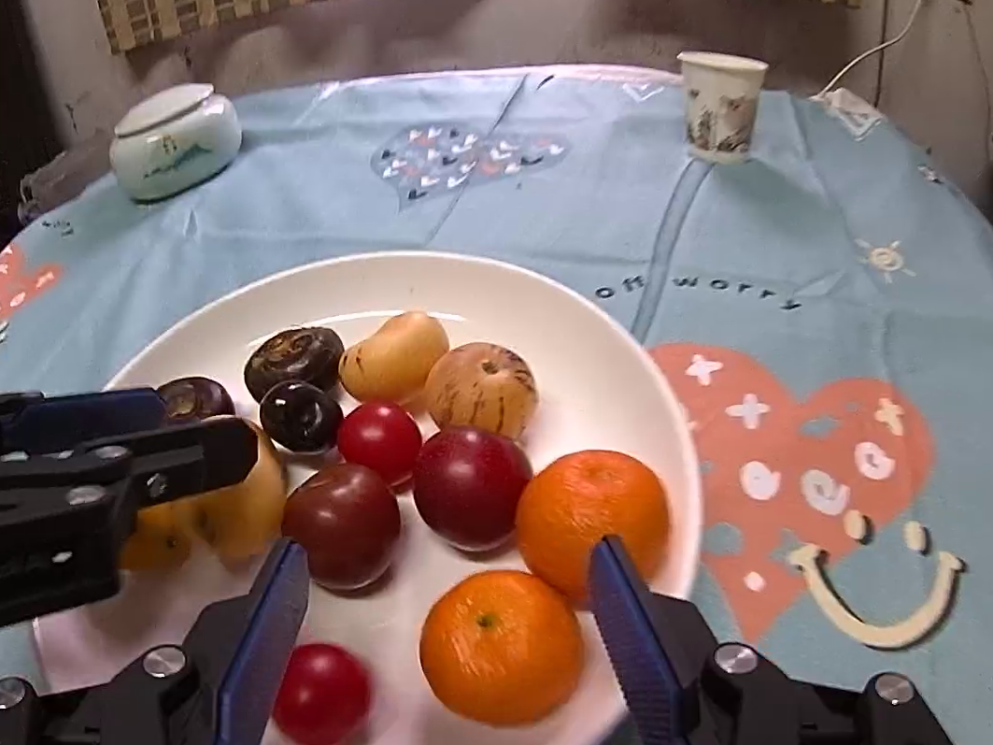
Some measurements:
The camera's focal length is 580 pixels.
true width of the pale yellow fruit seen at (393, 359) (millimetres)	29
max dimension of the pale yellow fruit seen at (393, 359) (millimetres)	45
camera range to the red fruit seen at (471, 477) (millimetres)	174
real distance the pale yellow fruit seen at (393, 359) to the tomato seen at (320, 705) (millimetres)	128
